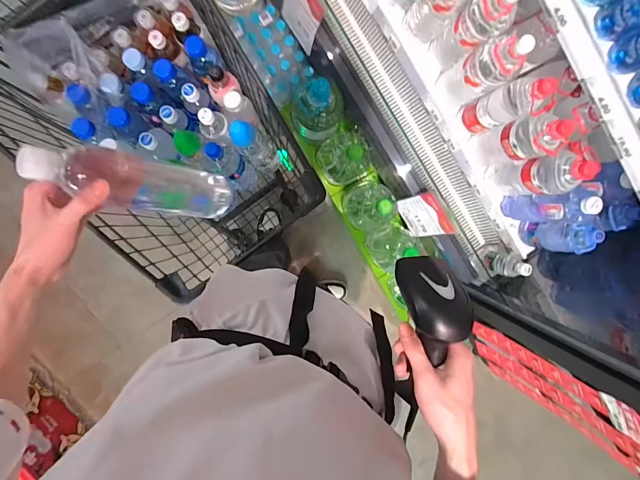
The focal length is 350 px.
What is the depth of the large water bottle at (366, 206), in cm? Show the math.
Opposite edges: (341, 206), (396, 206)
Real size ~ 19.2 cm
Apparent size = 396 - 341 = 55 px
Depth = focal length * real size / apparent size = 350 * 19.2 / 55 = 122.2 cm
